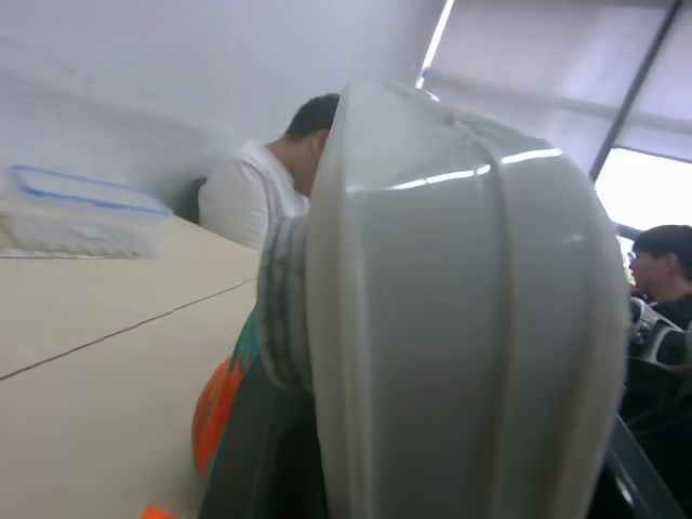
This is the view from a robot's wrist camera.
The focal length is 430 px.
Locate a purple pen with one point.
Not in this picture
